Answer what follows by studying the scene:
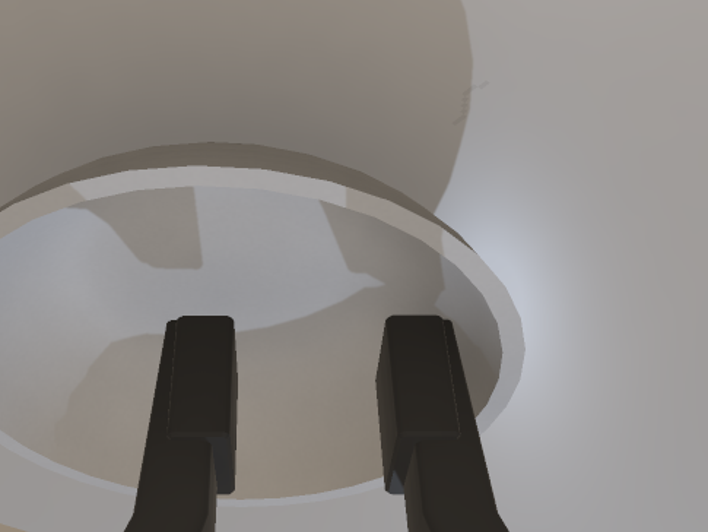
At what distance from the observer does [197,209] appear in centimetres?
12.2

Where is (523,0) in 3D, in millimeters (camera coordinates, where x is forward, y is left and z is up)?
(104, -20, 31)

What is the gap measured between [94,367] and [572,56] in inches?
3.52

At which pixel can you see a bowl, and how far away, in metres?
(254, 257), 0.131 metres

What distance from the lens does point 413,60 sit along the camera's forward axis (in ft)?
0.359

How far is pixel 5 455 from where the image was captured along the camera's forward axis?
184 millimetres

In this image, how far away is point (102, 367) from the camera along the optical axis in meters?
0.144

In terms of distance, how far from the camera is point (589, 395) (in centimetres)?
17.3

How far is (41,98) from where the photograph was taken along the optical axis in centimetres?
11.1

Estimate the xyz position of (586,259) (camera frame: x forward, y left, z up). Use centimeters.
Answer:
(14.1, -3.6, 0.1)

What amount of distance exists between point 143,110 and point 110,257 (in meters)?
0.027

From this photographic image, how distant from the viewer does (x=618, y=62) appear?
11.1cm

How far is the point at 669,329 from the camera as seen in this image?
157 mm
